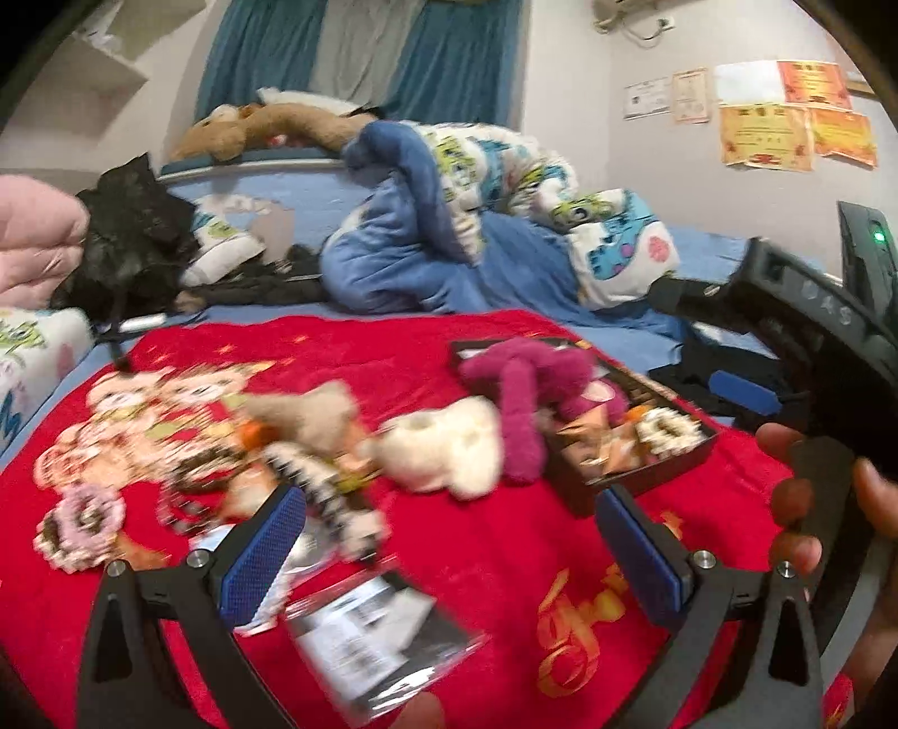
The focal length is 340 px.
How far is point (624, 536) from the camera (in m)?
0.083
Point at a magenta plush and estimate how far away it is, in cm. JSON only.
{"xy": [534, 375], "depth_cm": 30.4}
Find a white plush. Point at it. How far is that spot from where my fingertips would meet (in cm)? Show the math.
Where the fingertips would meet: pixel (448, 472), depth ≈ 13.1 cm
White plush: pixel (450, 449), depth ≈ 25.1 cm
Forward = object depth - fingertip depth = 25.1 - 13.1 = 12.0 cm
Right of the fingertips ≈ 0.1 cm
Down from the fingertips ≈ 1.4 cm
Total distance = sqrt(forward^2 + right^2 + down^2) = sqrt(12.0^2 + 0.1^2 + 1.4^2) = 12.1 cm
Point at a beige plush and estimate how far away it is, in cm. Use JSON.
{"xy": [223, 135], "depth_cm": 76.4}
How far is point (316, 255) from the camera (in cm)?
106.5
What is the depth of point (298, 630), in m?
0.129
